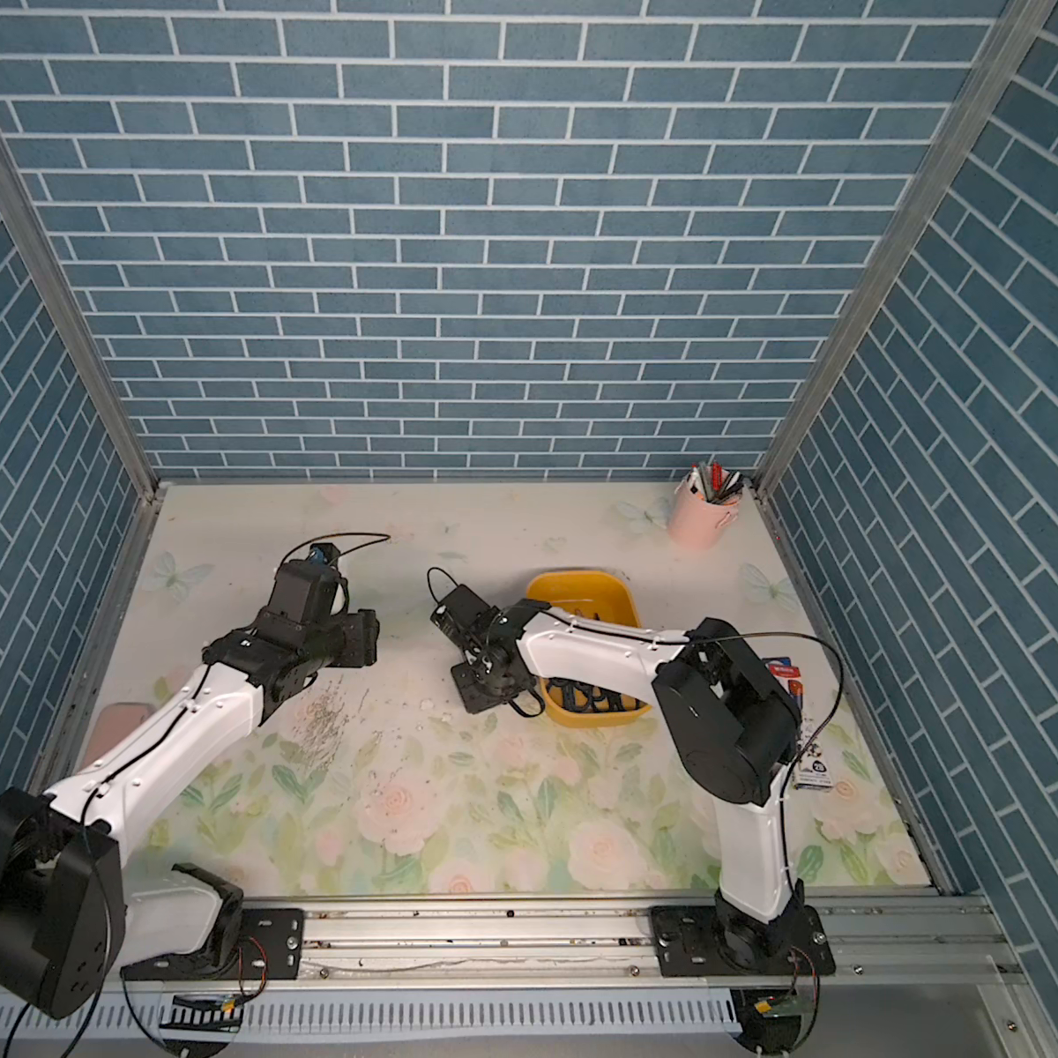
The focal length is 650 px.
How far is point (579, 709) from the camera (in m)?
0.933
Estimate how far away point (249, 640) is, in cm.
61.8
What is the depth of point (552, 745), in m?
0.912
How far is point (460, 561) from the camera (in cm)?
112.2
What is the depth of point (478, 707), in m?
0.854
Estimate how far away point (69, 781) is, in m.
0.452
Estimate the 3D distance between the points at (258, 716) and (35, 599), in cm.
53.2
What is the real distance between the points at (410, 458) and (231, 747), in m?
0.760
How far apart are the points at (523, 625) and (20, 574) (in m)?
0.693
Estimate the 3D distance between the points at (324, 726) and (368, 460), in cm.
51.9
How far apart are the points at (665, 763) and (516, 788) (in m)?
0.208
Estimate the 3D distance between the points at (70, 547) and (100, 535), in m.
0.090
